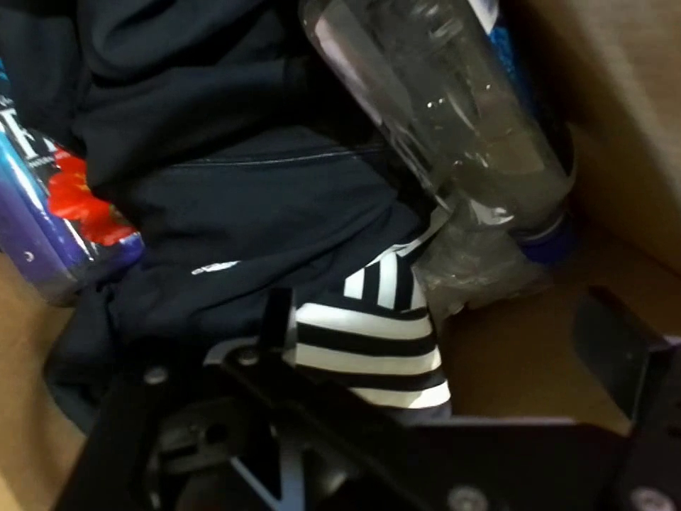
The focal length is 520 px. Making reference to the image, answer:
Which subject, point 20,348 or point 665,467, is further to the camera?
point 20,348

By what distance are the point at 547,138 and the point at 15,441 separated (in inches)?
11.47

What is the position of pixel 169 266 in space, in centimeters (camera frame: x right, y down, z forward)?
(-9.4, 0.6, 28.7)

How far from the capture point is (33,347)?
314 millimetres

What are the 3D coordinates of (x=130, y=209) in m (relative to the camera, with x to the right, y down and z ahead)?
(-0.117, -0.026, 0.290)

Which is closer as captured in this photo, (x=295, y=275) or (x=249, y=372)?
(x=249, y=372)

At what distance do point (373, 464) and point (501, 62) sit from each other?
159 mm

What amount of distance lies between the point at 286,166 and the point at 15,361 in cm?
19.2

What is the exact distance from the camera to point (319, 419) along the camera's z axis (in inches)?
3.46

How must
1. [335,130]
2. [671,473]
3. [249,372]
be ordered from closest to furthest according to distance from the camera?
[671,473]
[249,372]
[335,130]

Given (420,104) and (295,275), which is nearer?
(420,104)

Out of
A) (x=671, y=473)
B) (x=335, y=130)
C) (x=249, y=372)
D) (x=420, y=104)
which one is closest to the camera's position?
(x=671, y=473)

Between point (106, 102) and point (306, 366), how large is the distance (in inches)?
6.35

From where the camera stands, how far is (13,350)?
30.1cm

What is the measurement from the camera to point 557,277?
315 mm

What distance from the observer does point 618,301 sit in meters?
0.14

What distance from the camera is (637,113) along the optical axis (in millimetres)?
175

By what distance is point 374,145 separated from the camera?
257 millimetres

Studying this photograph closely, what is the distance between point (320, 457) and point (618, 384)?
0.09m

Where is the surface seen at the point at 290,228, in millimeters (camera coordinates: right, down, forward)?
(-26, -14, 266)

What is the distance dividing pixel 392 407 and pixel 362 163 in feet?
0.40

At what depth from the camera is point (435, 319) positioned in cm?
32.2

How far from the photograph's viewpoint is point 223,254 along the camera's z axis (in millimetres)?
273
